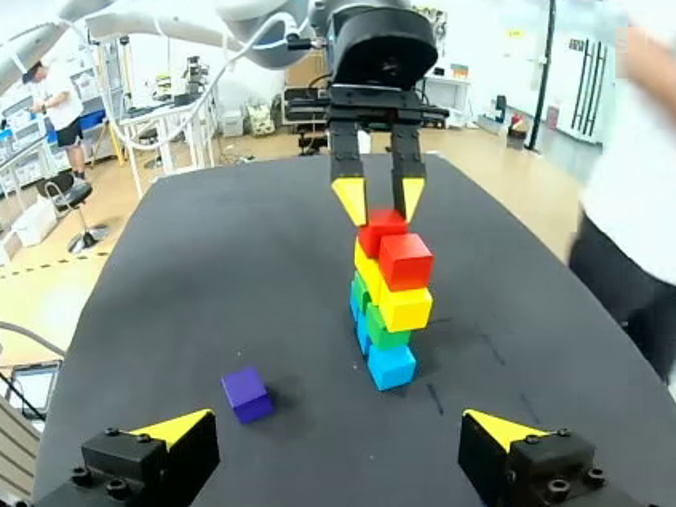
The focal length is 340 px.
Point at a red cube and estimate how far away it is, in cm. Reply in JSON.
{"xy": [406, 259], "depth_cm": 22.7}
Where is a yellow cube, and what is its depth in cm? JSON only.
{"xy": [406, 307], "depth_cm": 23.9}
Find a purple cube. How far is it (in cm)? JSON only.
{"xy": [250, 400], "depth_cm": 23.6}
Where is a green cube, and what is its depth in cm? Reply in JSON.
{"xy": [381, 336], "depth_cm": 26.6}
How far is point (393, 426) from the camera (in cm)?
25.7
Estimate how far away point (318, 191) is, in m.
0.568
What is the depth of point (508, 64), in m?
3.638
